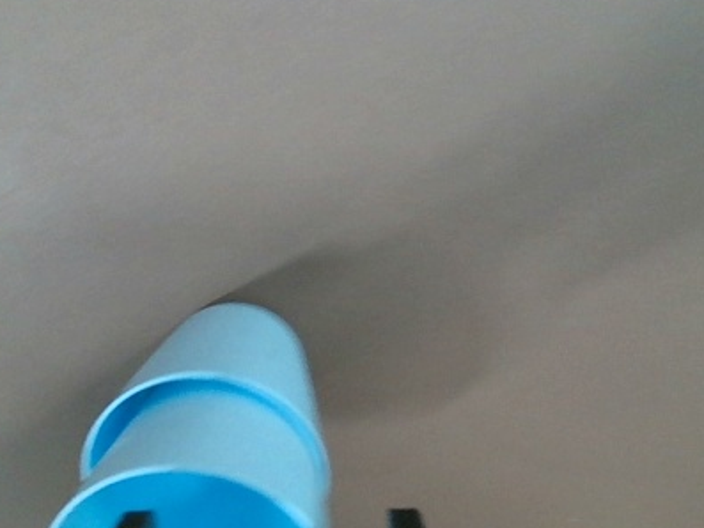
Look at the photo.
> Could you estimate how far the paler cup at pixel 242,342 is from the camera?
a) 22.4 cm b) 85.3 cm c) 166.5 cm d) 43.7 cm
a
> Could you estimate how far point 332,452 is from the camera?
a) 29.7 cm b) 44.9 cm
a
> Could you estimate how far point 289,270 is from the camera?
a) 12.4 cm b) 127.4 cm c) 26.9 cm d) 58.6 cm
c
> Could you estimate how far point 421,438 is from the camera?
a) 29.6 cm b) 14.1 cm
a
